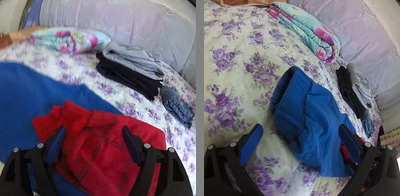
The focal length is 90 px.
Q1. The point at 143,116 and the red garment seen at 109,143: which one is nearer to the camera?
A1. The red garment seen at 109,143

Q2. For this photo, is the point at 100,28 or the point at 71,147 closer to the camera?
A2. The point at 71,147

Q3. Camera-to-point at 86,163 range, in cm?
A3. About 9.1 cm

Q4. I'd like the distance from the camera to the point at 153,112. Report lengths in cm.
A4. About 25.5 cm

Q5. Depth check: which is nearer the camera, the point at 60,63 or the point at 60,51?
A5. The point at 60,63

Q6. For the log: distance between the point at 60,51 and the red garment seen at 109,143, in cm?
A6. About 40.8 cm

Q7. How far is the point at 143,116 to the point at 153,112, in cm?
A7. About 6.5 cm

